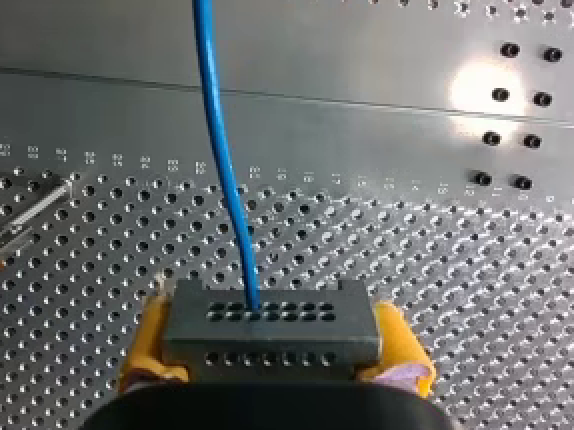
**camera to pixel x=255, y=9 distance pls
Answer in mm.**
411

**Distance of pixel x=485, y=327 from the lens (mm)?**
485

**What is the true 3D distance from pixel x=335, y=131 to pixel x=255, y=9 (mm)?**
100

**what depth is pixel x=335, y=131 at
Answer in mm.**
436

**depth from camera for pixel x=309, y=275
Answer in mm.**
468

